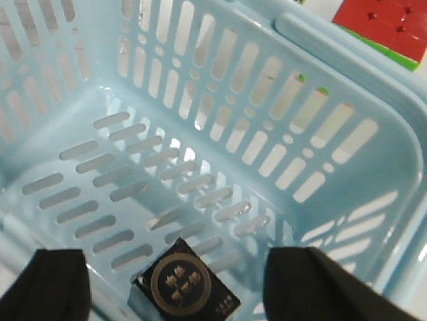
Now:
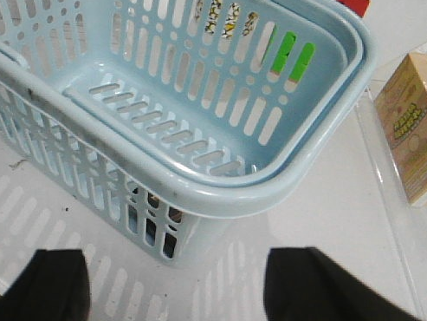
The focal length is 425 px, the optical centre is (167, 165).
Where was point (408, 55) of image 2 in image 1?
out of view
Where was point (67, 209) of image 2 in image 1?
hidden
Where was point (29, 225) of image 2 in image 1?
hidden
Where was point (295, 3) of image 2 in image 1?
[358, 72]
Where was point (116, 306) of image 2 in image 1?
out of view
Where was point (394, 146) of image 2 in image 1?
out of view
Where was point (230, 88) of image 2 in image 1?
[262, 138]
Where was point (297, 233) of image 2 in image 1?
hidden
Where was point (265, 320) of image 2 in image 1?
out of view
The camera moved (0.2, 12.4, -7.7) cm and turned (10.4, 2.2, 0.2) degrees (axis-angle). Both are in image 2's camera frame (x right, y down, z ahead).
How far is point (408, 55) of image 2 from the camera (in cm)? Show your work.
In image 1: out of view, so can't triangulate
Estimated depth ≈ 48.8 cm
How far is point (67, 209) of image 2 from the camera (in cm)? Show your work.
In image 1: hidden, so can't triangulate
Estimated depth ≈ 42.0 cm
